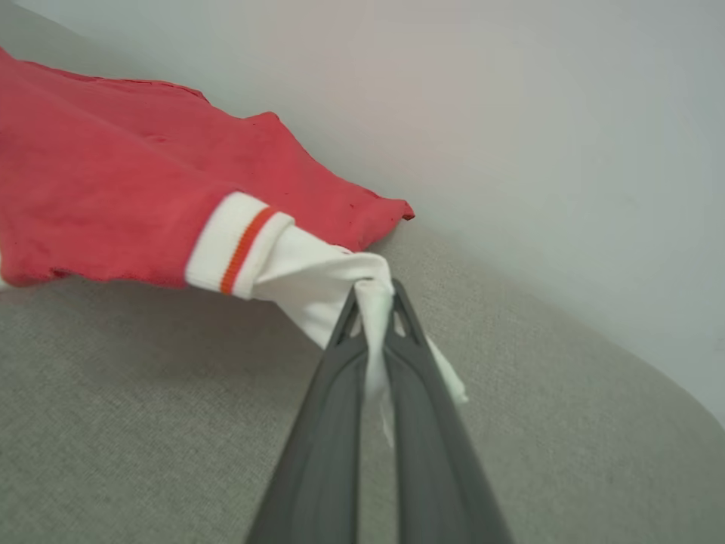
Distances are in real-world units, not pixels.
The spot at pixel (475, 293) and the spot at pixel (454, 304) sit about three centimetres from each other.
Relative to the camera, the spot at pixel (270, 64) sits at a depth of fifty-two centimetres.
Along the camera's viewing axis, the spot at pixel (495, 232) is fifty centimetres out.
The distance separating the spot at pixel (711, 215) and the spot at pixel (270, 64) is roughly fifty-seven centimetres.
